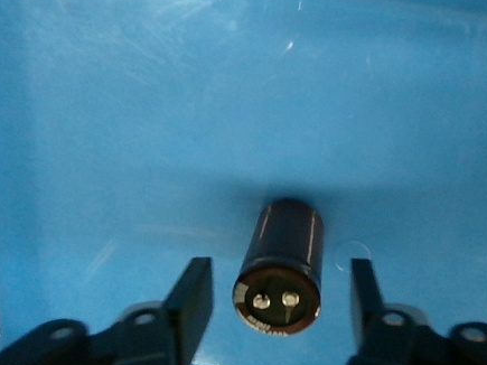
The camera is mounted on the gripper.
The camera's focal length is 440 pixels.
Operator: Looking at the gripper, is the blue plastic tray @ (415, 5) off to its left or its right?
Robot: right
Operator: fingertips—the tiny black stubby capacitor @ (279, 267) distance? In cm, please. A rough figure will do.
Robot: about 3 centimetres
